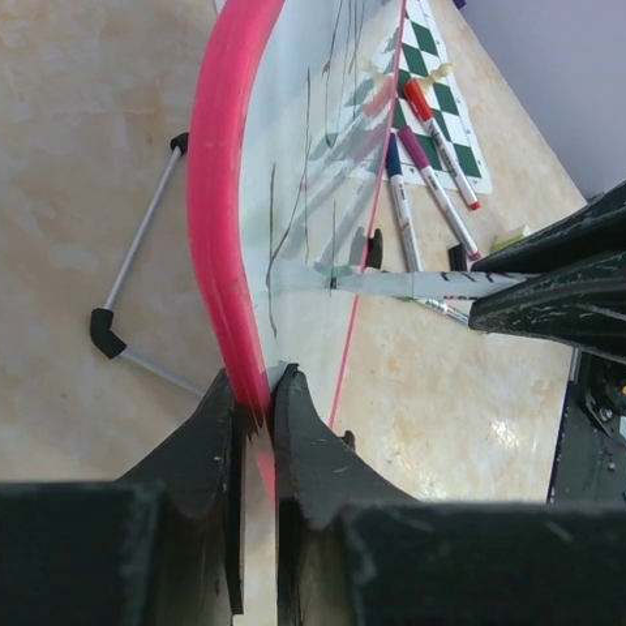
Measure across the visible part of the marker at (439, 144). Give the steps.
Real size ≈ 14.0 cm
Edges: (408, 82), (473, 210)
Apparent size = √((473 − 408)² + (210 − 82)²) = 144 px
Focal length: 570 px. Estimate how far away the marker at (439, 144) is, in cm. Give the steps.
Depth = focal length × real size / apparent size = 570 × 14.0 / 144 = 55.4 cm
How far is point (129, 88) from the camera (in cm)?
34.1
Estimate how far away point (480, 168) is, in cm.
60.3
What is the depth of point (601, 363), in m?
0.619
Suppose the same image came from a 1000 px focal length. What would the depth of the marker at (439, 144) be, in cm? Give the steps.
Depth = focal length × real size / apparent size = 1000 × 14.0 / 144 = 97.2 cm
